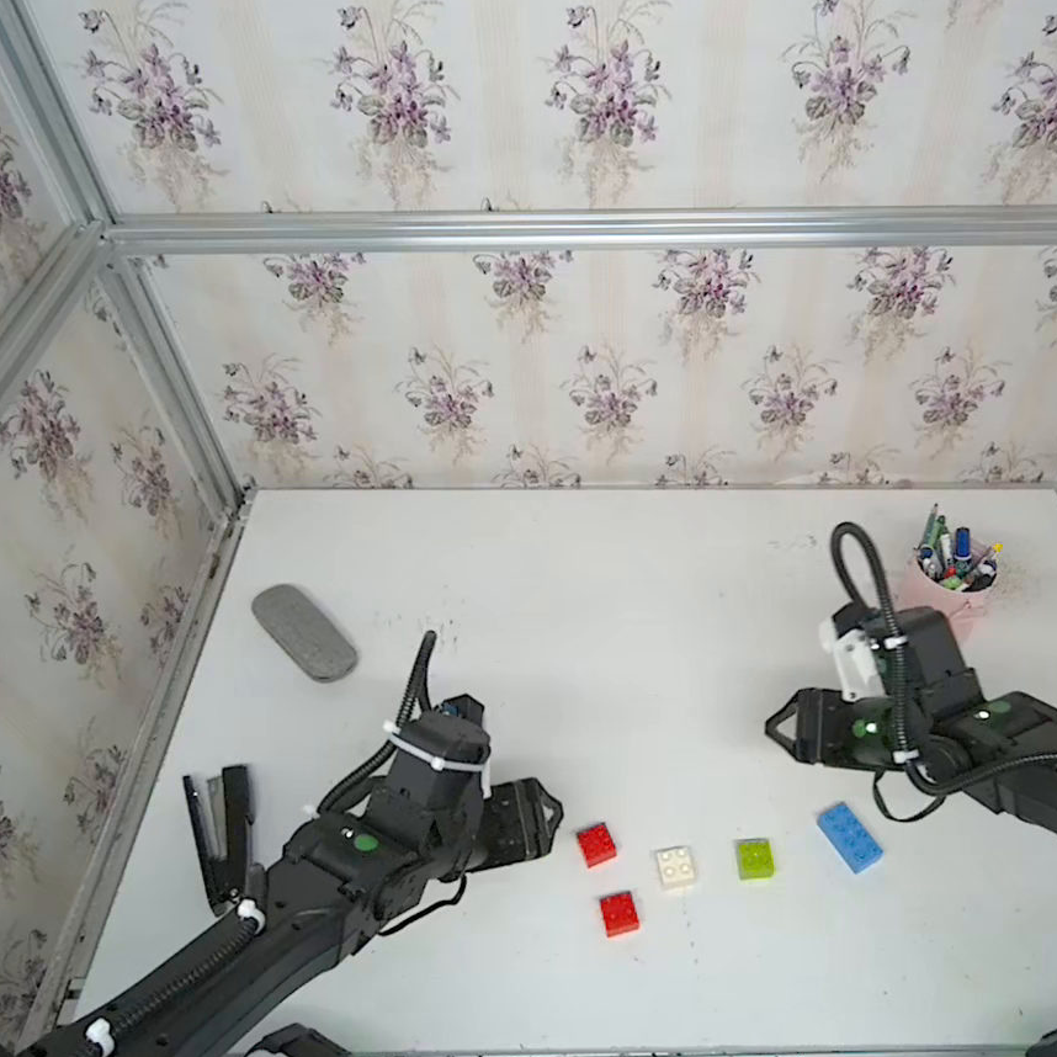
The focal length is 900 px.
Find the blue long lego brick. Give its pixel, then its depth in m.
(858, 846), 0.895 m
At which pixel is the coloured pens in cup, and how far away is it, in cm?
(946, 554), 102.6 cm
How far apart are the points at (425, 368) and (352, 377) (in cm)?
9.5
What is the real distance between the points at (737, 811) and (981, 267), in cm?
67.2
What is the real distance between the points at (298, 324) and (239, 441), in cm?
21.3
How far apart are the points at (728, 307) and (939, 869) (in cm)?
66.3
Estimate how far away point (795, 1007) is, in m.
0.810
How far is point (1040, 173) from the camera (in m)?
0.952
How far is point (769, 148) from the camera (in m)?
0.936
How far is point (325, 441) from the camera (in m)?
1.195
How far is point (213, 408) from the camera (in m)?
1.135
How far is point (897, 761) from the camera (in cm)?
66.0
